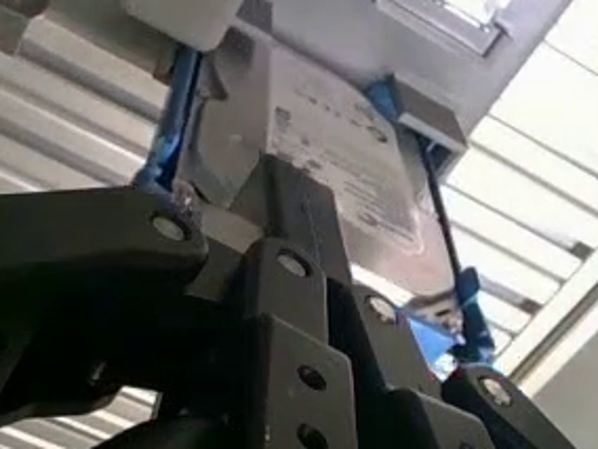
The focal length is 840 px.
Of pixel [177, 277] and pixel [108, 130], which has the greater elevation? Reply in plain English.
It's pixel [177, 277].
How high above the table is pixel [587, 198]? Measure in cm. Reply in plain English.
Its height is 0.0 centimeters.
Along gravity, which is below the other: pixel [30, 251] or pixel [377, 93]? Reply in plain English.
Pixel [377, 93] is lower.
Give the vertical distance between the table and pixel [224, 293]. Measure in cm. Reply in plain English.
It's 25.9 centimeters up.
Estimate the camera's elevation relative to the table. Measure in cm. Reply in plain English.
It's 34.8 centimeters up.
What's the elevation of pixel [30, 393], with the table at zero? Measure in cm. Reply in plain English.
It's 27.4 centimeters up.
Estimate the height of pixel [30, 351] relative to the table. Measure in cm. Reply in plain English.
Its height is 27.5 centimeters.
